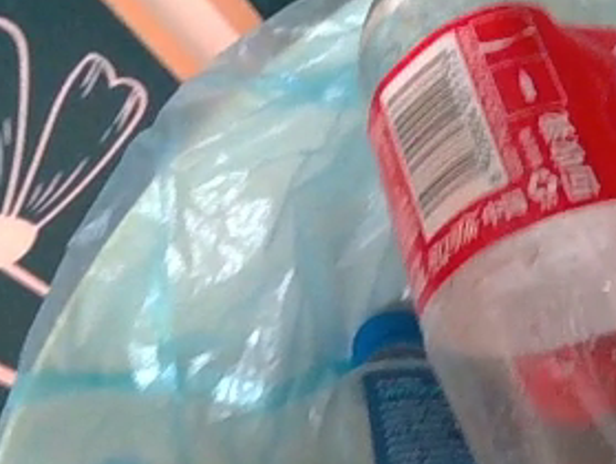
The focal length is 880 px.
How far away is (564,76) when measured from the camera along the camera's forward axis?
14.9 cm

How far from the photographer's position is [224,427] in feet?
0.83

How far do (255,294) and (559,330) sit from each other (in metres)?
0.13

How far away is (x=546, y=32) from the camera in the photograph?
15.6 centimetres

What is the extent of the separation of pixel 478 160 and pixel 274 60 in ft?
0.35

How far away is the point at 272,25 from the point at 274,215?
0.05 metres

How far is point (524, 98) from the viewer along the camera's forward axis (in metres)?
0.15

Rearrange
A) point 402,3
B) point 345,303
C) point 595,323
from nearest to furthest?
1. point 595,323
2. point 402,3
3. point 345,303

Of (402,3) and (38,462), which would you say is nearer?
(402,3)

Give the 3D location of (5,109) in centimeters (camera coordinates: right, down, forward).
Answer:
(-12.1, -4.9, 36.3)

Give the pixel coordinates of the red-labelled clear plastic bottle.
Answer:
(548, 173)

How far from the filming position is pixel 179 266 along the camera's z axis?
245 millimetres

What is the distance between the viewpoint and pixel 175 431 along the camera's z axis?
0.24 m

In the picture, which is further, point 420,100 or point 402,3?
point 402,3

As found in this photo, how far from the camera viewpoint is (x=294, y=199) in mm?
249

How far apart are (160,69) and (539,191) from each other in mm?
257

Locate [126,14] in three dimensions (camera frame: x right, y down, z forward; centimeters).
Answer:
(-7.0, -8.4, 35.1)

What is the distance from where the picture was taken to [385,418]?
221 millimetres
